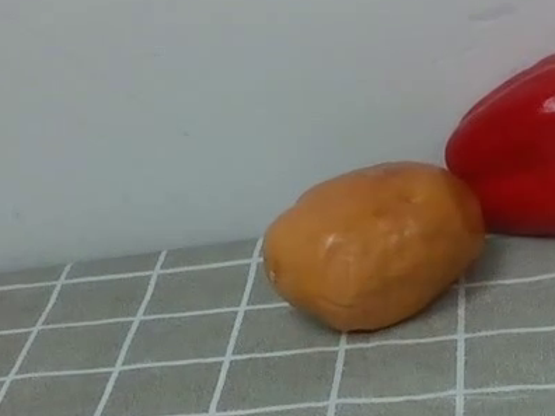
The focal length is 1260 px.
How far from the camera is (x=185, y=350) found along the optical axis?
1.699 ft

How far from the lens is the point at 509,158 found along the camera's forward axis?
522 mm

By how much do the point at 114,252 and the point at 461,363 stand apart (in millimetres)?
211

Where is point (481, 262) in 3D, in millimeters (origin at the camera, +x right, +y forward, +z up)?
(86, 532, -23)

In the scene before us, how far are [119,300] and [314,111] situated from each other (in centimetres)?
12.2

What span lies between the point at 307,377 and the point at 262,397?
0.063 feet

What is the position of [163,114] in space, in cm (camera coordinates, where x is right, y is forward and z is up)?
(-5.2, 58.0, 4.2)

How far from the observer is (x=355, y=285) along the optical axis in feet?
1.569

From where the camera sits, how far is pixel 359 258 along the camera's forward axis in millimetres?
478

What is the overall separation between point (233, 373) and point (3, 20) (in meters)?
0.192

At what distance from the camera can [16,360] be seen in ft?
1.763

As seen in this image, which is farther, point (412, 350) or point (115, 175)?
point (115, 175)

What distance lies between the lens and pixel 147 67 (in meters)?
0.571

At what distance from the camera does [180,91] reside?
574mm

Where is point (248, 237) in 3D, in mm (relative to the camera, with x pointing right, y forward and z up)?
(-14, 604, -14)

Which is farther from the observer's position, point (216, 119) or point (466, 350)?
point (216, 119)

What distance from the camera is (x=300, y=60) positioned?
56.4 centimetres

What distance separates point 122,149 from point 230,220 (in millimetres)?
60

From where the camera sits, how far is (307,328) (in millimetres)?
515

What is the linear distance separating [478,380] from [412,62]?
163 millimetres
